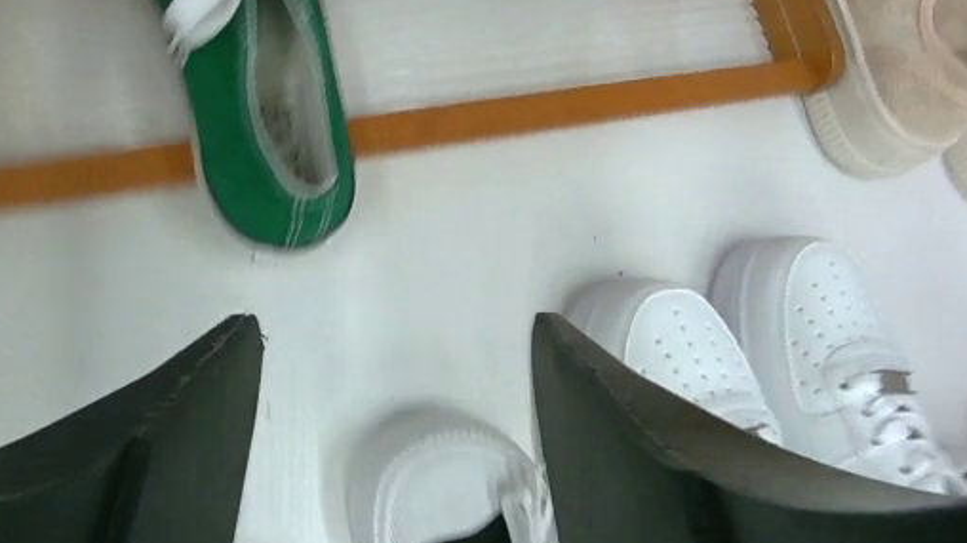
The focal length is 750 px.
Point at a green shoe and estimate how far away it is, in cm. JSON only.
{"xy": [246, 16], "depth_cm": 28.4}
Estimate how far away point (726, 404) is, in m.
0.33
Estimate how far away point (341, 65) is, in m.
0.39
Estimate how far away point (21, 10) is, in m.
0.36
